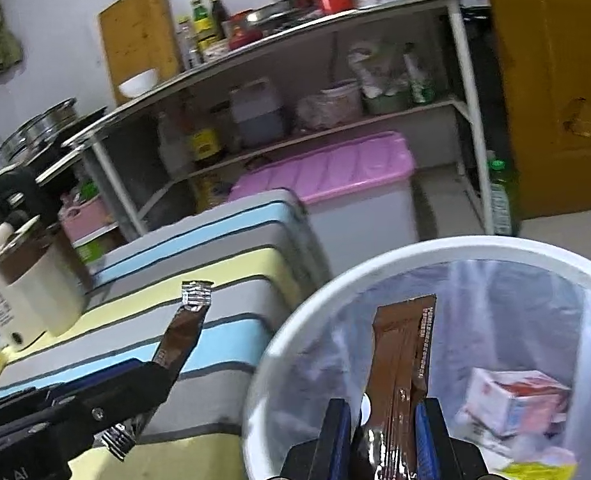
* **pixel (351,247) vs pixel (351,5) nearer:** Pixel (351,5)
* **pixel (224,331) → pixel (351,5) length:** 850 mm
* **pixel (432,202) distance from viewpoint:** 1364 mm
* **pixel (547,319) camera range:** 242 mm
